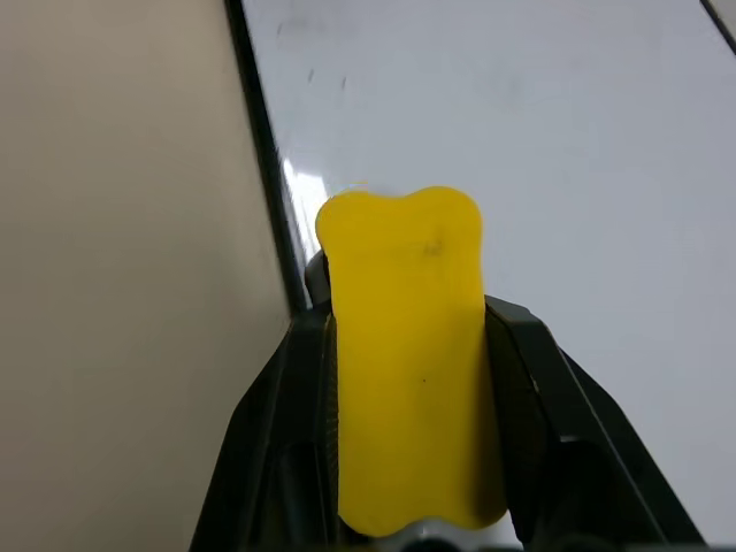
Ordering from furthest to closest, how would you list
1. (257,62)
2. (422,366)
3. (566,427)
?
(257,62), (422,366), (566,427)

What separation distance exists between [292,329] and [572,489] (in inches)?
2.06

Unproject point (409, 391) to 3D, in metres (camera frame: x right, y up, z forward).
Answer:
(0.009, -0.021, 0.082)

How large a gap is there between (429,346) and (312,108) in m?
0.073

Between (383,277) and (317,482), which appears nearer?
(317,482)

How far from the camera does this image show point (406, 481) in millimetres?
77

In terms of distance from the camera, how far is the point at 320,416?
63 mm

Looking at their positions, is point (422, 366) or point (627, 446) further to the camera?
point (422, 366)

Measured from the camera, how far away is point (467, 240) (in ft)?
0.306

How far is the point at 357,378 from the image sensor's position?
8.3 centimetres

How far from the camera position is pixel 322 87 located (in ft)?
0.405

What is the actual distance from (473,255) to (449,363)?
23 mm

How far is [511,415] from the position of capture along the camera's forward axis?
2.86 inches

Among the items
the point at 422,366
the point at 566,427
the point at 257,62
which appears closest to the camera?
the point at 566,427

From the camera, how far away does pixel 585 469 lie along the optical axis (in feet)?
0.200

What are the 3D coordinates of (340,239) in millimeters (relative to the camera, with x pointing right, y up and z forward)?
(-4, 7, 94)

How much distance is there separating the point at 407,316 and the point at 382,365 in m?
0.010

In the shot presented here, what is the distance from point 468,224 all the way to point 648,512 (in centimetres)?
5.8

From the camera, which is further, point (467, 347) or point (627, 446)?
point (467, 347)

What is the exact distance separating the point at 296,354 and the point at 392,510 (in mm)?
31

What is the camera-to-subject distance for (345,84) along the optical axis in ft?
0.411

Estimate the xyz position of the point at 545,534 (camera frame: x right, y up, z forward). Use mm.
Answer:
(28, -40, 70)

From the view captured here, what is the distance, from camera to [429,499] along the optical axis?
0.255ft
